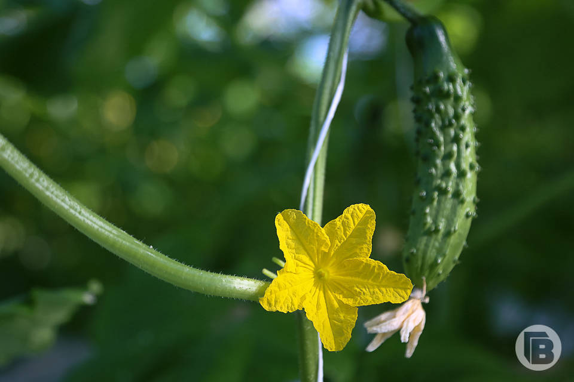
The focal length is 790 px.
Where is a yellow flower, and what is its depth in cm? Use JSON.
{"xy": [332, 272], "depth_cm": 25.8}
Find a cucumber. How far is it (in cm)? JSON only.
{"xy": [439, 157], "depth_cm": 30.3}
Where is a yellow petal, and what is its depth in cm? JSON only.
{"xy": [368, 283], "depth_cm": 25.4}
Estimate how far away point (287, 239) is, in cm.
24.9
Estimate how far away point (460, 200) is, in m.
0.298
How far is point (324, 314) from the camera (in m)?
0.253
